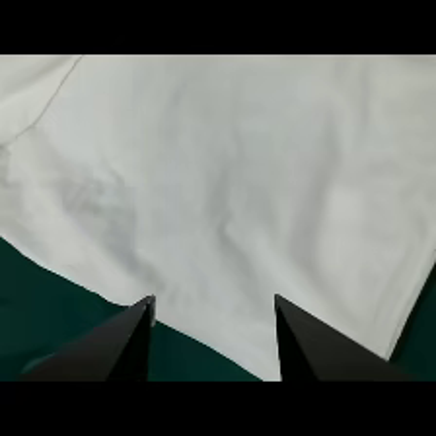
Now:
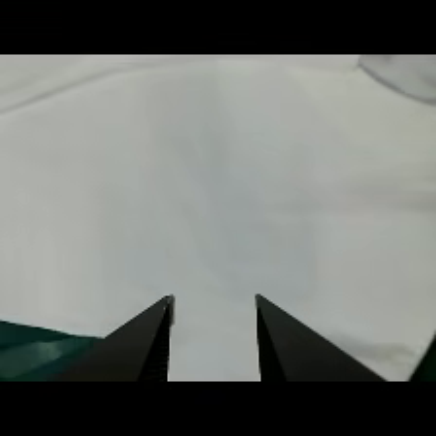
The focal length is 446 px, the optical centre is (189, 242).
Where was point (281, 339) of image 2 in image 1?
on the gripper
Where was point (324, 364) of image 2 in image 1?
on the gripper
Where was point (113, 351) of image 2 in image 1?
on the gripper
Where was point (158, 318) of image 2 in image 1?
on the gripper
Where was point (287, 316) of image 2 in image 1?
on the gripper
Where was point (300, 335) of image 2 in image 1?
on the gripper
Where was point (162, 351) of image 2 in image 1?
on the gripper
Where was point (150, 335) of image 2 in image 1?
on the gripper
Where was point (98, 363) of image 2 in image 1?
on the gripper
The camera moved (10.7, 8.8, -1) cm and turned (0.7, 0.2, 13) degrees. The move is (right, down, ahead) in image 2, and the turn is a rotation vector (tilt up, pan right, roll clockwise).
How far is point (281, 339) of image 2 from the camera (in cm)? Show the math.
In image 1: it moves with the camera, so can't triangulate
Depth ~ 12.6 cm
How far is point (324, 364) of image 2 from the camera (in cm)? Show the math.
In image 1: it moves with the camera, so can't triangulate
Depth ~ 10.9 cm
